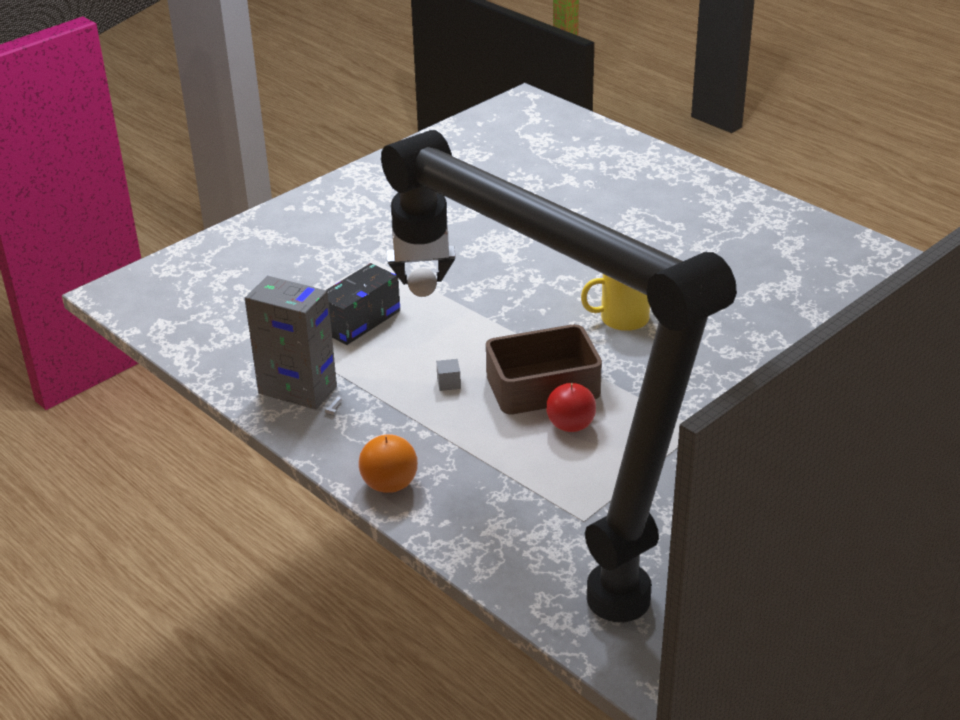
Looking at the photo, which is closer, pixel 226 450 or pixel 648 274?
pixel 648 274

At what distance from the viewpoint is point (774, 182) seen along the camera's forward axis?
14.629 feet

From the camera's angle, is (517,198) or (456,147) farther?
(456,147)

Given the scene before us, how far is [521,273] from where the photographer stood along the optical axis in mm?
2410

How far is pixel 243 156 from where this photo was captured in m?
3.881

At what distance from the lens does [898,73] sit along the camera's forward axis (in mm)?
5059

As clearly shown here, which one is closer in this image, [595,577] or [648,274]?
[648,274]

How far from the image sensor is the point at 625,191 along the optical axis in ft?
8.605

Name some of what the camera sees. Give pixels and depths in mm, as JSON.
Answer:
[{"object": "bin", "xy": [540, 366], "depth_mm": 2192}, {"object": "cube", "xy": [448, 374], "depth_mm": 2137}]

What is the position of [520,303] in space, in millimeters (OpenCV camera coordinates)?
(66, -92, 2338)

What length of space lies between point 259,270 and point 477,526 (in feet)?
2.433

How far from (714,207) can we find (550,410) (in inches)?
27.83

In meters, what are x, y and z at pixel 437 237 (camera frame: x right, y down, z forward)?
(-0.054, -0.156, 1.819)

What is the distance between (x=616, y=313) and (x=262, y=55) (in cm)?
337.8

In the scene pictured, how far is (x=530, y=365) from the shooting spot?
2194 millimetres

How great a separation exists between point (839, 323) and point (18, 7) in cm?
430.8

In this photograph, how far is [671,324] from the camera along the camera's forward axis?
1430 mm

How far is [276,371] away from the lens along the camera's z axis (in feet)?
6.934
